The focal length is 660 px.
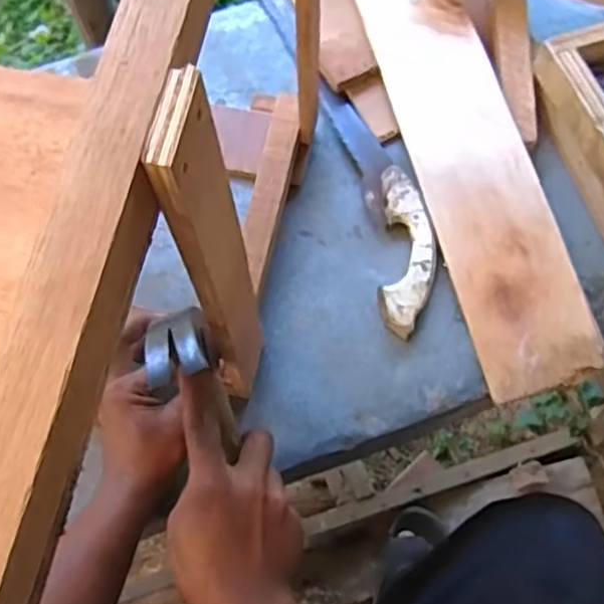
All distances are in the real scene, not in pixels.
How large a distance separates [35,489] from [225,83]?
60.1cm

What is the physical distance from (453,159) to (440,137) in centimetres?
3.2

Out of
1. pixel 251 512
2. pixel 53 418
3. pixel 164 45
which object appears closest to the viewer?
pixel 53 418

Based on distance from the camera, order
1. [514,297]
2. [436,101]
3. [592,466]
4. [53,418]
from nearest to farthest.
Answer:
[53,418]
[514,297]
[436,101]
[592,466]

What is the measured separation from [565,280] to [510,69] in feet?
0.79

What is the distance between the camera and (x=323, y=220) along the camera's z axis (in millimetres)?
675

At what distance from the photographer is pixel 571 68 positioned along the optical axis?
25.75 inches

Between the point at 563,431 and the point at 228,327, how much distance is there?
853 mm

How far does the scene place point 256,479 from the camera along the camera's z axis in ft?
1.37

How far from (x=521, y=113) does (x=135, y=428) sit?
1.569 ft

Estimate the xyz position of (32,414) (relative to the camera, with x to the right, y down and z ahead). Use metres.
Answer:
(-0.095, 0.040, 0.225)

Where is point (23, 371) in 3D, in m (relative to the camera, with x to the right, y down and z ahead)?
(-0.100, 0.026, 0.232)

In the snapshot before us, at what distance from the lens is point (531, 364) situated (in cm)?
57.6

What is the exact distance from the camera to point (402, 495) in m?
1.02

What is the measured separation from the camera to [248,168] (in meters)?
0.70

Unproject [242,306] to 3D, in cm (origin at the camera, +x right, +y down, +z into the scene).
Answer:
(-4.2, 0.5, 46.7)

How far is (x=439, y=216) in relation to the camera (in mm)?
642

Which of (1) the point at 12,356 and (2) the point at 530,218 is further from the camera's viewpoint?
(2) the point at 530,218

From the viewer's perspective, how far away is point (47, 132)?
310 mm

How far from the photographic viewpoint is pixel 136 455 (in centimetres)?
49.5

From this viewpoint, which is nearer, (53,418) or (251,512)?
(53,418)

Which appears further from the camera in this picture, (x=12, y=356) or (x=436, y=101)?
(x=436, y=101)

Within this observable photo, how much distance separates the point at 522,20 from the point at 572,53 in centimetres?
8.9
